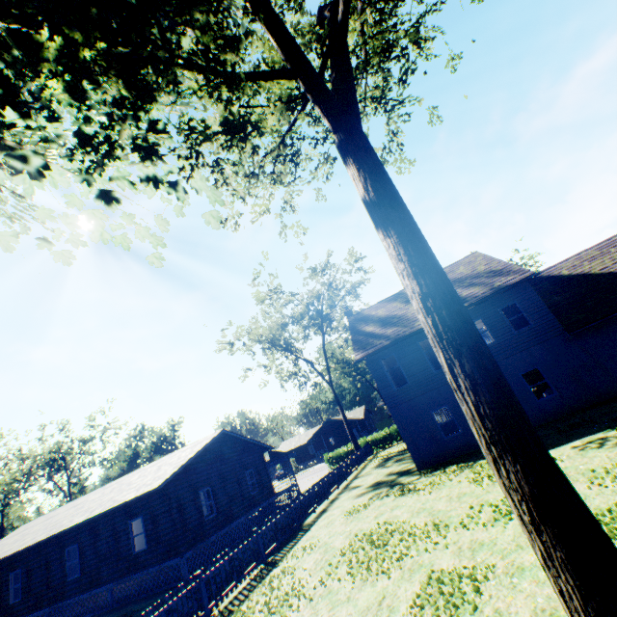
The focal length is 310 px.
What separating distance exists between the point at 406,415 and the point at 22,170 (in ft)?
61.2

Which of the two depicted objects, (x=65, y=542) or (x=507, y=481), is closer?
(x=507, y=481)

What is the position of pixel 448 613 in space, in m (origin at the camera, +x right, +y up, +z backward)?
(2.40, -5.22, -5.27)

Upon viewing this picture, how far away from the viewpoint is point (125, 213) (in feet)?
28.4

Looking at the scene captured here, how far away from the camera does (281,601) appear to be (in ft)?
28.3

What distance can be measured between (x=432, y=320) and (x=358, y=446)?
110ft

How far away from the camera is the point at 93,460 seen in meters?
51.8

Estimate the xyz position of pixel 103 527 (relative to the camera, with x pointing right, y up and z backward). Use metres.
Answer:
(-11.59, -12.41, -17.45)

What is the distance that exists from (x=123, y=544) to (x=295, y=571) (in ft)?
39.9

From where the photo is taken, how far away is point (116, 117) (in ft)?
16.3

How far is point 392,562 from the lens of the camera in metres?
7.98

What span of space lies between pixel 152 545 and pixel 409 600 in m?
15.6

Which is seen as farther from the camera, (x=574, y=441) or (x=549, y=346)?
(x=549, y=346)

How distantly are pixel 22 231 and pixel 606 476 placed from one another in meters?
21.3

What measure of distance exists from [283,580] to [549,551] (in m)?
10.2

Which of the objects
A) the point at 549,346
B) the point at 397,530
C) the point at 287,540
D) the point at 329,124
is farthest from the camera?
the point at 549,346

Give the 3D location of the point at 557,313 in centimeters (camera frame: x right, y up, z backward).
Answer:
(1402, -30, -1736)

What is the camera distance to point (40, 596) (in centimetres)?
1786

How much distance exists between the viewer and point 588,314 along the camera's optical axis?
16.1 meters

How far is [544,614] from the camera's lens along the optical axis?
178 inches

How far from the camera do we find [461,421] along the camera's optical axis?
16812 mm

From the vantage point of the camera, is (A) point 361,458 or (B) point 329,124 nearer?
(B) point 329,124

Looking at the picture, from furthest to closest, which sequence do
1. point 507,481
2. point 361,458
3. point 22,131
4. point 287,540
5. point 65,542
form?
point 361,458
point 65,542
point 287,540
point 22,131
point 507,481
